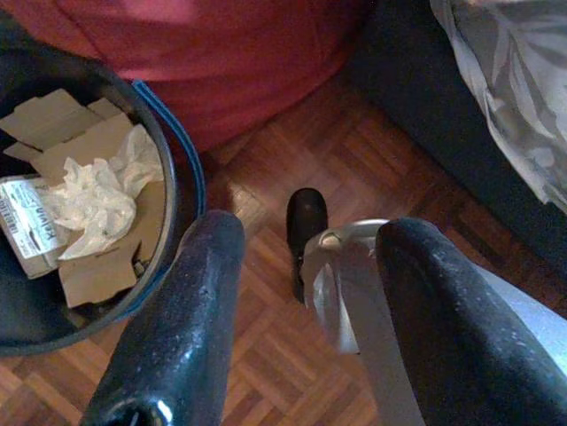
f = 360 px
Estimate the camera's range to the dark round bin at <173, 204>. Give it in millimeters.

Approximately 344mm.

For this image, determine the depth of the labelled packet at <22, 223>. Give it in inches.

18.3in from the camera.

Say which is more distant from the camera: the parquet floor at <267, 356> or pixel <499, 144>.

The parquet floor at <267, 356>.

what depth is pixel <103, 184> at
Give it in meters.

I'd estimate 0.479m.

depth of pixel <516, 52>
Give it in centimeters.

About 34.9cm.

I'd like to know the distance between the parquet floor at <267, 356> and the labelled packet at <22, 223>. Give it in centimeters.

Just about 43.0cm.

